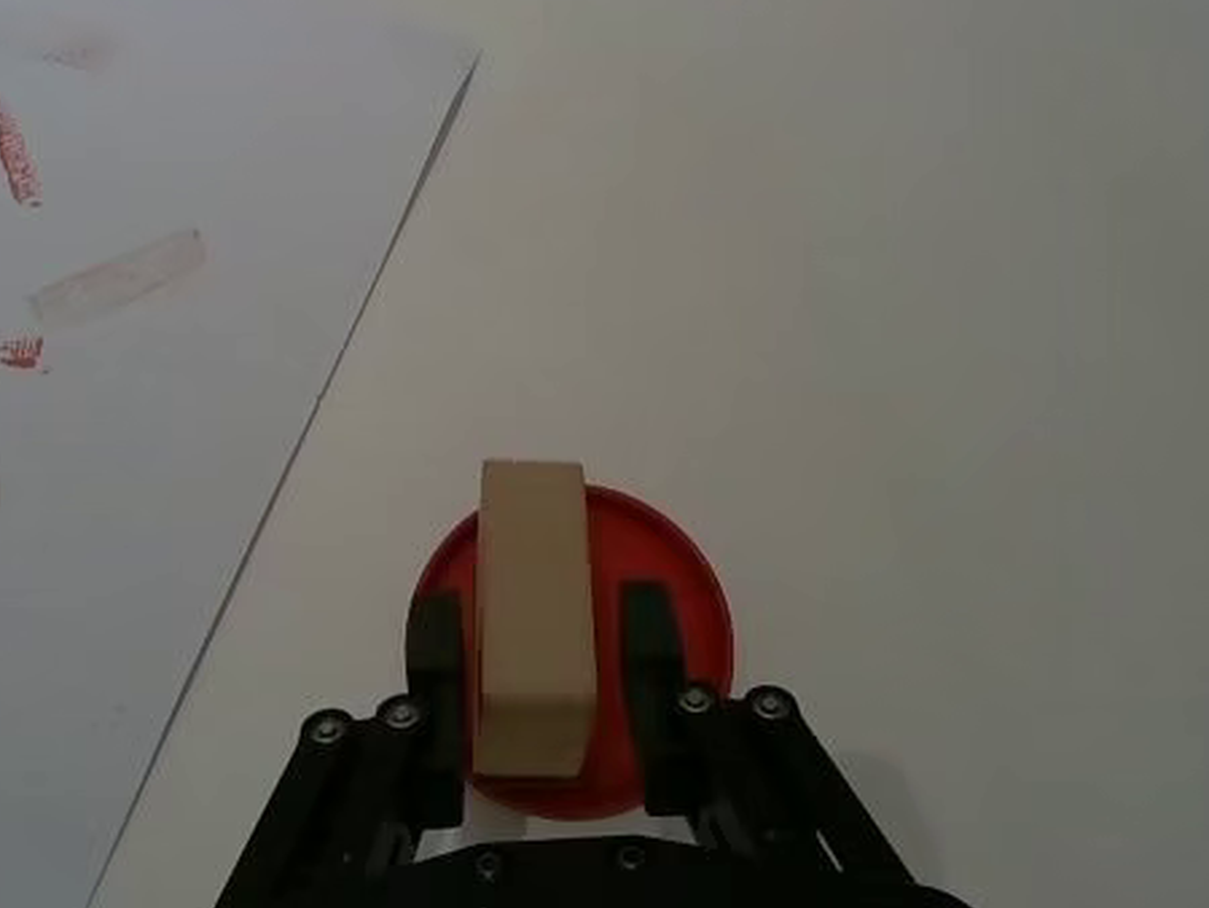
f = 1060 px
Operator: How wide is the wooden stamp, for grasping purposes in inches? Tell me briefly.
Robot: Best guess: 0.7 in.
Operator: How far back from the lens is the wooden stamp in inches? Tell me briefly.
Robot: Approximately 6.4 in.
Operator: If you measured the wooden stamp with a tape, what would you get along its longest side in inches? Tell me briefly.
Robot: About 2.0 in, I think.
